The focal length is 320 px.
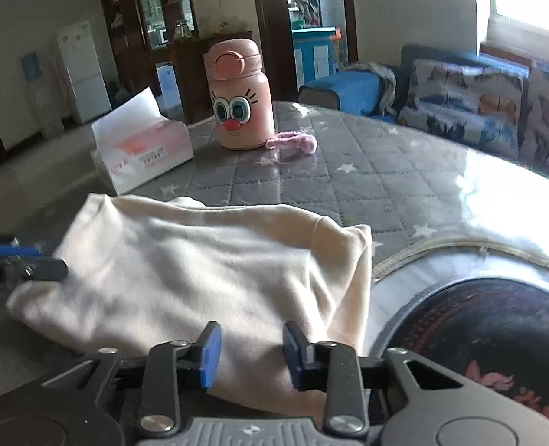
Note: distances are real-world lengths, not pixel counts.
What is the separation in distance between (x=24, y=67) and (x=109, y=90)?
1.36 metres

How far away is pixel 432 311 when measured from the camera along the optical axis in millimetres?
204

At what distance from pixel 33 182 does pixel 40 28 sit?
8.042 feet

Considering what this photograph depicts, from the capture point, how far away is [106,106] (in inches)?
149.79

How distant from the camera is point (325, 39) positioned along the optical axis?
3125 millimetres

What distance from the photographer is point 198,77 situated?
2.89 meters

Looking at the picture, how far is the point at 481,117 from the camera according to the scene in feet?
3.98

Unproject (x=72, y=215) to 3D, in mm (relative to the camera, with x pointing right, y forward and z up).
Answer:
(-260, 358, 15)

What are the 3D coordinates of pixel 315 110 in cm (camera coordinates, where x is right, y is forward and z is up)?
(7.9, 57.3, 21.0)

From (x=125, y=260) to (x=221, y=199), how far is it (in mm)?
130

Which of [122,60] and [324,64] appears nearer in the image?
[324,64]

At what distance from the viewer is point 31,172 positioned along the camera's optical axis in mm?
2842

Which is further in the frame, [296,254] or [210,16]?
[210,16]

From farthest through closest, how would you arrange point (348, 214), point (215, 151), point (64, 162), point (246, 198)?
point (64, 162) → point (215, 151) → point (246, 198) → point (348, 214)

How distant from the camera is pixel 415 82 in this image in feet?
4.80

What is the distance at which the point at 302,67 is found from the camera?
302.4 cm

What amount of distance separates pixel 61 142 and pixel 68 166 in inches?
41.64
